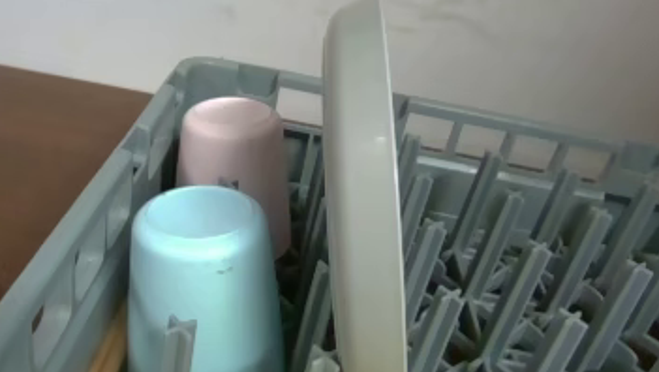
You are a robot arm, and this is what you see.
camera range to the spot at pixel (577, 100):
60.8 cm
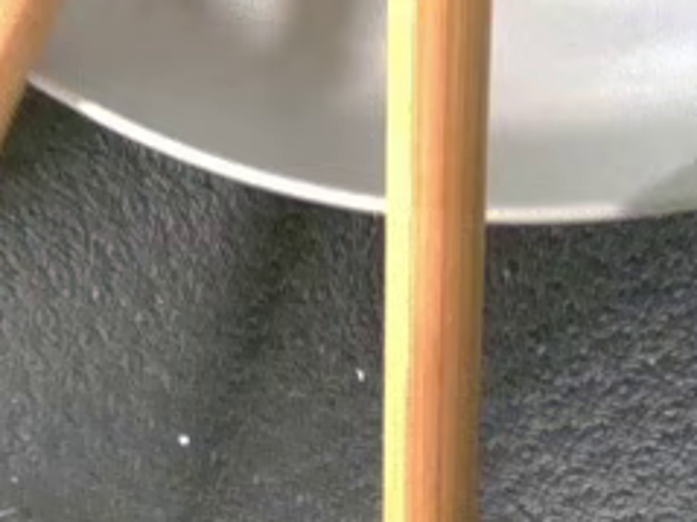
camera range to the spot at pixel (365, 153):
10.0 cm
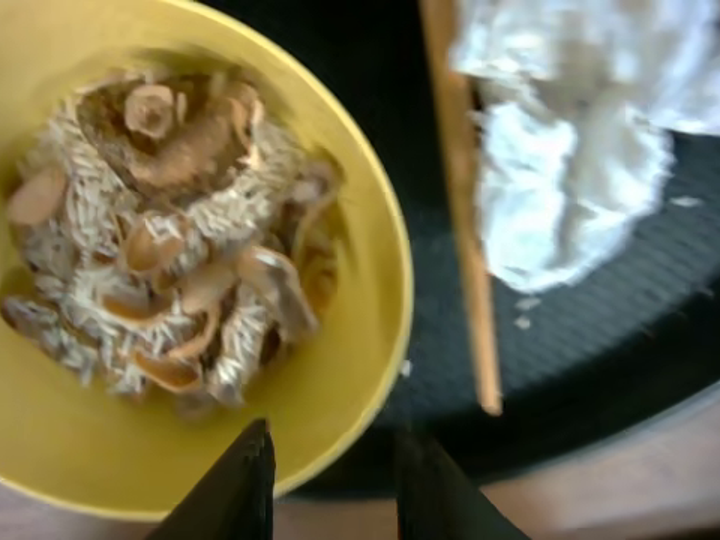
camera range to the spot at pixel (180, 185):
11.6 cm
